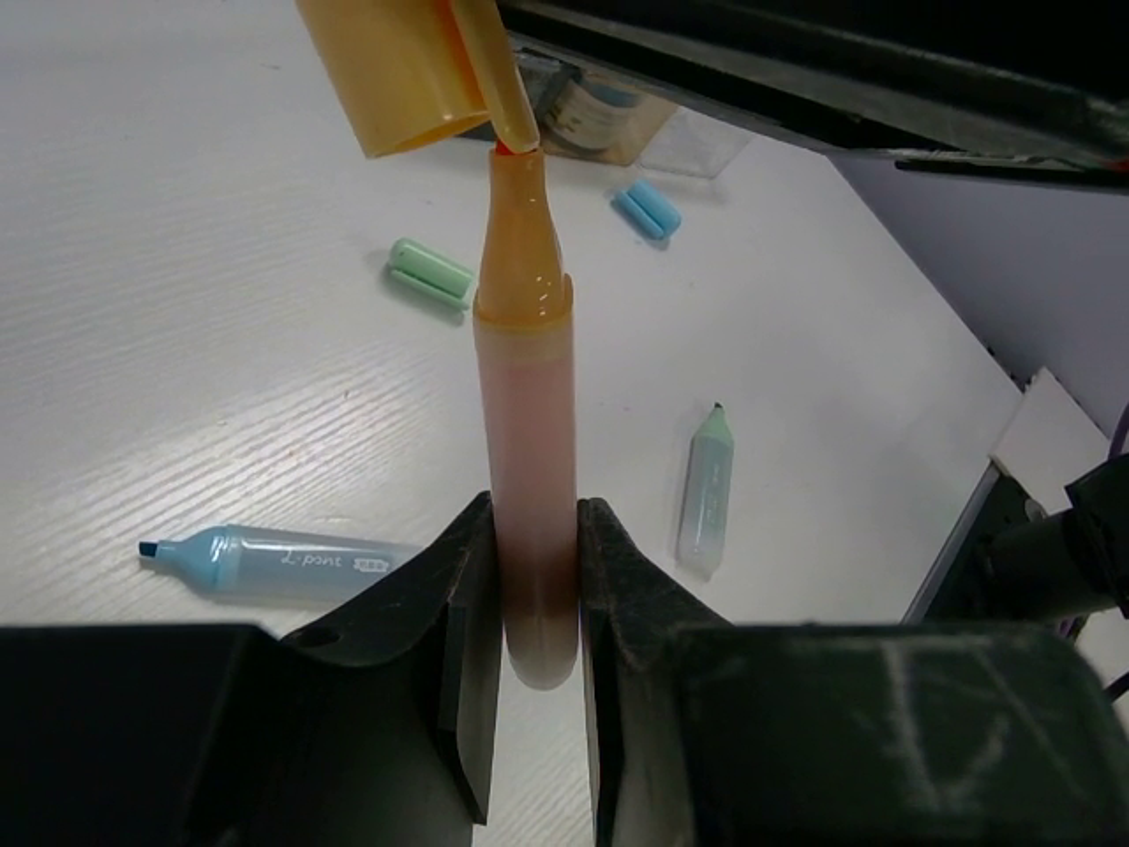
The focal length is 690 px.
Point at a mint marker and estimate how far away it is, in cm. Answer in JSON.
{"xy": [706, 496], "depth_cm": 35.9}
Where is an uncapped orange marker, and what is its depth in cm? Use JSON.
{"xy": [524, 406], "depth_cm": 10.0}
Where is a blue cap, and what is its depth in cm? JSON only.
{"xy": [648, 210], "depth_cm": 44.4}
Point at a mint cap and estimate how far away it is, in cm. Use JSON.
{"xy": [433, 272], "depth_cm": 33.1}
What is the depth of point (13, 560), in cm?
21.7
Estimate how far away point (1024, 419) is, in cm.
58.9
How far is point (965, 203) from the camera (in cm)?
62.9
